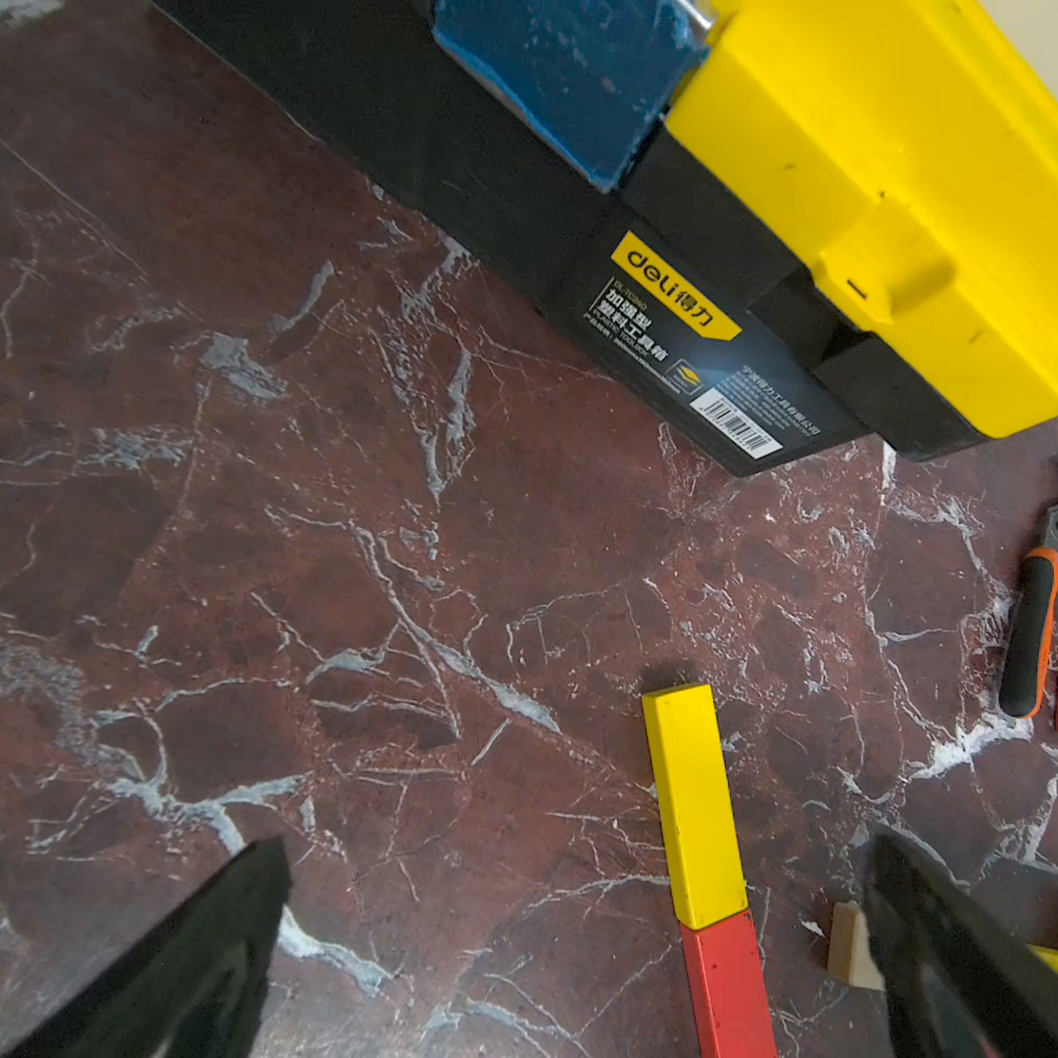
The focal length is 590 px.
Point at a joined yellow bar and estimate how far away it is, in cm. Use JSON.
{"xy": [700, 839], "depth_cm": 25.5}
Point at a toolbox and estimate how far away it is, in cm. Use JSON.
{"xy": [806, 204], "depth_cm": 15.7}
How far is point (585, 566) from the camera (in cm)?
27.3
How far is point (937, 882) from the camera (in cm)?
8.0
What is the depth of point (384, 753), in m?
0.23
